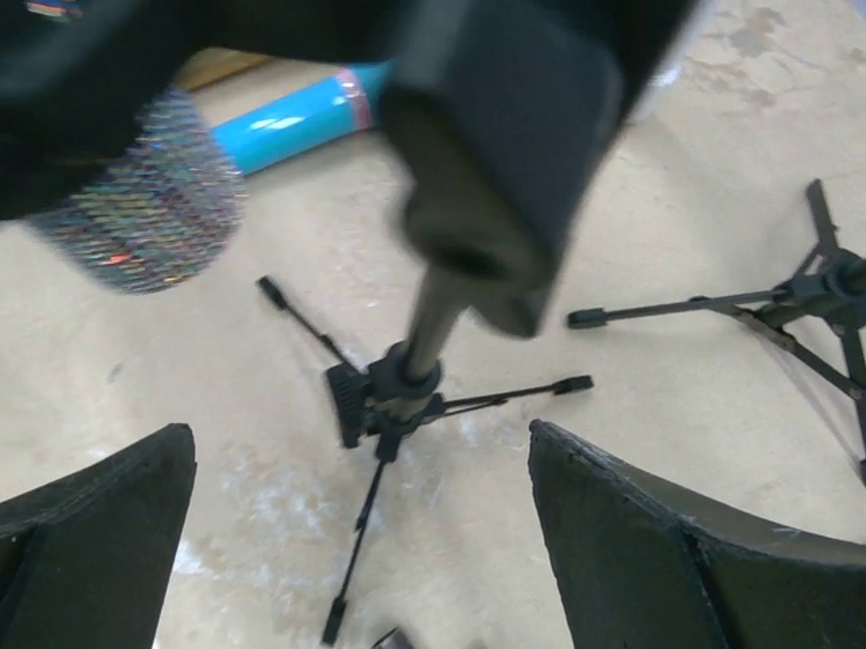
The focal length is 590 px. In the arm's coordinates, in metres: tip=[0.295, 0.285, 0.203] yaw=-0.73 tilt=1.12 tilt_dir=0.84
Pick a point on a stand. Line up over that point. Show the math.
Stand: pixel (840, 294)
Where the gripper would land: (360, 481)
Gap right in the image ~ 0.228 m
Gap up in the image ~ 0.082 m
Image right, in the arm's axes = (cos(yaw), sin(yaw)) = (cos(-0.73), sin(-0.73)) = (0.745, -0.667)
Image up, in the arm's axes = (-sin(yaw), cos(yaw)) = (0.667, 0.745)
Move = gap right * image right + gap up * image up = 0.228 * (0.745, -0.667) + 0.082 * (0.667, 0.745) = (0.225, -0.091) m
New position = tip + move = (0.295, 0.285) + (0.225, -0.091) = (0.520, 0.194) m
Distance to move = sqrt(0.225**2 + (-0.091)**2) = 0.243 m
Lined up to begin with (within 0.02 m)? 0.243 >= 0.02, so no
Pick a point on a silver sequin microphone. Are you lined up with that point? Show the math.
Silver sequin microphone: pixel (144, 229)
Where the gripper would land: (360, 481)
Gap right in the image ~ -0.037 m
Gap up in the image ~ 0.028 m
Image right, in the arm's axes = (cos(yaw), sin(yaw)) = (cos(-0.73), sin(-0.73)) = (0.745, -0.667)
Image up, in the arm's axes = (-sin(yaw), cos(yaw)) = (0.667, 0.745)
Move = gap right * image right + gap up * image up = -0.037 * (0.745, -0.667) + 0.028 * (0.667, 0.745) = (-0.009, 0.046) m
New position = tip + move = (0.295, 0.285) + (-0.009, 0.046) = (0.286, 0.331) m
Distance to move = sqrt((-0.009)**2 + 0.046**2) = 0.047 m
Lined up (within 0.02 m)? 0.047 >= 0.02, so no
